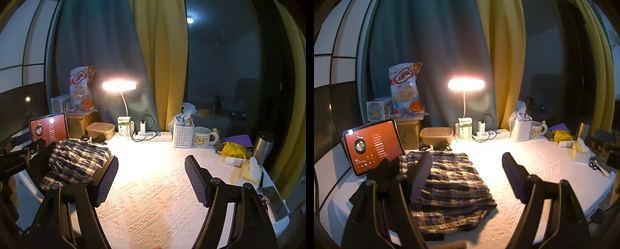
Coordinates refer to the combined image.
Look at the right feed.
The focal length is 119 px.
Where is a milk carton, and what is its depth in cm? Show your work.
Position in the image: (465, 128)
Opposite edges: (465, 117), (466, 140)
Size in the image = sqrt((466 - 465)^2 + (140 - 117)^2) = 23 px
Actual size: about 11.8 cm
Depth = focal length * actual size / size in the image = 119 * 11.8 / 23 = 61.1 cm
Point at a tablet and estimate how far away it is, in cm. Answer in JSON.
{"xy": [371, 145], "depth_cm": 33.4}
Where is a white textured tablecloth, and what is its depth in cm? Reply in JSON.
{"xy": [534, 164], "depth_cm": 39.0}
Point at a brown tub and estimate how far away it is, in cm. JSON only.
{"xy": [436, 134], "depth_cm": 58.0}
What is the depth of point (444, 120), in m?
0.590
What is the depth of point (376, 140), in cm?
35.1
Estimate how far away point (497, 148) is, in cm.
52.2
